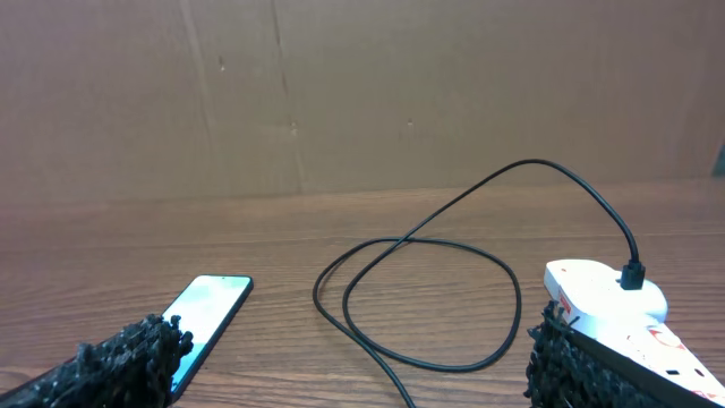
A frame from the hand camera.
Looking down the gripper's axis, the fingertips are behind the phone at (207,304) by 23.7 centimeters.
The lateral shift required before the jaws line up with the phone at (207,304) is 16.3 centimeters to the left.
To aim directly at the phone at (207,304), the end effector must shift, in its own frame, down.
